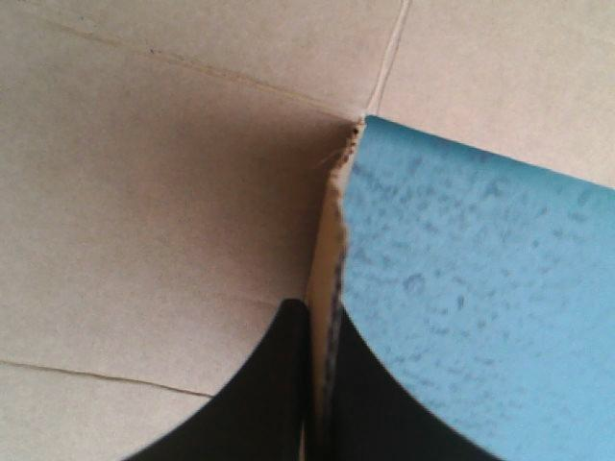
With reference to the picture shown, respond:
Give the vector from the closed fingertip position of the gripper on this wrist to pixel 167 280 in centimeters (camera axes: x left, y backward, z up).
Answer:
(4.9, -4.1, 0.7)

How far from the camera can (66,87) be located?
138mm

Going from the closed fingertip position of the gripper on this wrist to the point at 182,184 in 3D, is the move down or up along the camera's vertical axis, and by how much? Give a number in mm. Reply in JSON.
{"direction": "up", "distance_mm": 40}

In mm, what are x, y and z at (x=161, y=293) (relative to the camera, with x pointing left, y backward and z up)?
(50, -164, -29)

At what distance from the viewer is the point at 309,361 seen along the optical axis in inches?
4.07

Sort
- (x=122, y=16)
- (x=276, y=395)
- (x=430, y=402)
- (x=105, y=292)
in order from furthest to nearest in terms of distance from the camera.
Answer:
(x=430, y=402)
(x=105, y=292)
(x=122, y=16)
(x=276, y=395)

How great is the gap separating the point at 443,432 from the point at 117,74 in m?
0.12

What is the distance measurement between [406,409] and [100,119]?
0.12m

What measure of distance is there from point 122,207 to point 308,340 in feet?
0.27

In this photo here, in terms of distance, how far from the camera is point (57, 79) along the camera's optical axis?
0.14 meters

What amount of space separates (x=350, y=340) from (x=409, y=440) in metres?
0.03

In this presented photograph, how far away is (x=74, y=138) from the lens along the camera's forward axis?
14.1 centimetres

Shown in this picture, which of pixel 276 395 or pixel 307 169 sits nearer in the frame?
pixel 276 395

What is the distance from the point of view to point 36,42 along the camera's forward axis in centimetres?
12.9

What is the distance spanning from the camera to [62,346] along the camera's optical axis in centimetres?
15.8

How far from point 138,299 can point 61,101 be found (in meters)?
0.07

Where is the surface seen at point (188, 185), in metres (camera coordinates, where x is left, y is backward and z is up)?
(0.038, -0.155, 0.007)

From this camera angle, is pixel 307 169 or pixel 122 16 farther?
pixel 307 169

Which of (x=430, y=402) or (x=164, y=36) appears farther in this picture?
(x=430, y=402)

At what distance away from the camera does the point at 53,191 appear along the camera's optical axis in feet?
0.48

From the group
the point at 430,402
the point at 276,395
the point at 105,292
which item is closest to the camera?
the point at 276,395

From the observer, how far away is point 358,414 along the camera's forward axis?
0.233 feet

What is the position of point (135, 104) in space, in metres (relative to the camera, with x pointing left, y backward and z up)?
(0.051, -0.143, 0.031)

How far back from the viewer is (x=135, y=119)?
144mm

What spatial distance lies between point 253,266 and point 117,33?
85 millimetres

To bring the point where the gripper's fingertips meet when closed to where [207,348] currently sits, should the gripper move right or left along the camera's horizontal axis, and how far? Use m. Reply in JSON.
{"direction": "left", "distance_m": 0.038}

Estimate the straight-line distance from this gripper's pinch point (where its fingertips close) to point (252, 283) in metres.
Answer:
0.05
